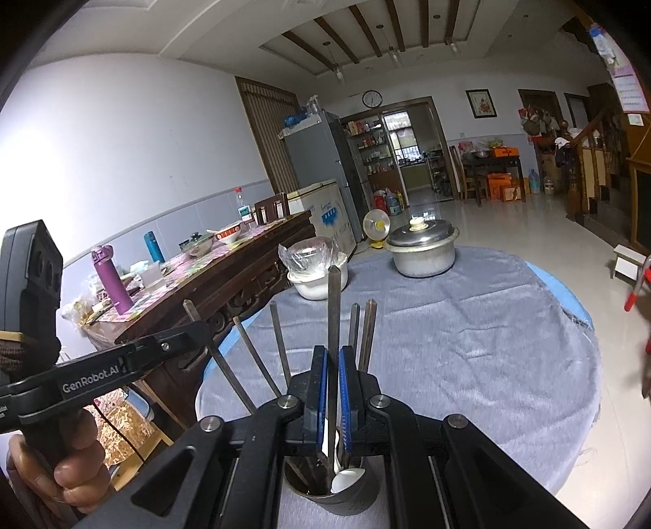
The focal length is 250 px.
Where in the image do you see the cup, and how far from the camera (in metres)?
[339, 497], 0.160 metres

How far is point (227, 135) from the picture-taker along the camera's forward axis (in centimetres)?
201.4

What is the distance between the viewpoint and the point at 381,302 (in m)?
0.607

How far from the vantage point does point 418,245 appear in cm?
60.0

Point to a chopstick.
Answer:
(334, 309)

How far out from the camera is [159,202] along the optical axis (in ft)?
4.555

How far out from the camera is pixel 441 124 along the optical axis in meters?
3.505

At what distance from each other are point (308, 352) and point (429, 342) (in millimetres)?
248

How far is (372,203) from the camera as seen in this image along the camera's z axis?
3961 millimetres

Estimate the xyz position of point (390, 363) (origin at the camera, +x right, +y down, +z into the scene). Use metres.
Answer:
(0.106, 0.133, 0.415)

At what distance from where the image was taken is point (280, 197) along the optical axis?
1572mm

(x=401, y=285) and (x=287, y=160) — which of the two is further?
(x=287, y=160)

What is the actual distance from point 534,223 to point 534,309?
274.2 centimetres

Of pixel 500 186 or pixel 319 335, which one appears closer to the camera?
pixel 319 335

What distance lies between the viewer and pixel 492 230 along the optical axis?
2.326m

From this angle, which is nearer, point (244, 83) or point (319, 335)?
point (319, 335)

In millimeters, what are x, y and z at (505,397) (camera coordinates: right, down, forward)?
(247, 155, 262)

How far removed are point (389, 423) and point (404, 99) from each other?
5051 mm

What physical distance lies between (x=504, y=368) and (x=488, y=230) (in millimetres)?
2648
